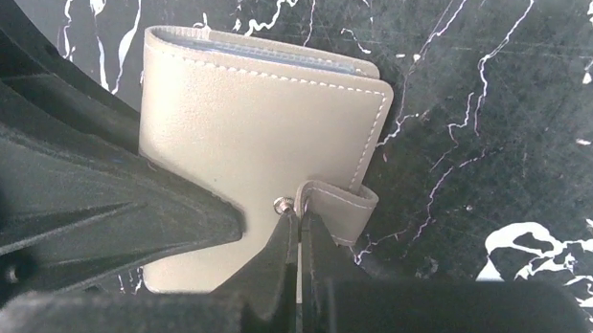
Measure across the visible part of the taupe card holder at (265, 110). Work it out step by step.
Physical size: about 7.2 cm
Edges: (148, 158), (365, 170)
Size in the image = sqrt((365 - 148)^2 + (170 - 158)^2) = 217 px
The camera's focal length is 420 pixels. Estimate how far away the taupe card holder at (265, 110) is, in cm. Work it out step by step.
Distance from the camera = focal length * physical size / size in the image = 420 * 7.2 / 217 = 13.9 cm
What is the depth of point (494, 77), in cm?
12.4
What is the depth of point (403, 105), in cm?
14.1
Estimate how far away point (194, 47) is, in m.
0.12
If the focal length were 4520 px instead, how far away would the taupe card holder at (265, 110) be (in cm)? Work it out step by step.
Distance from the camera = focal length * physical size / size in the image = 4520 * 7.2 / 217 = 150.0 cm
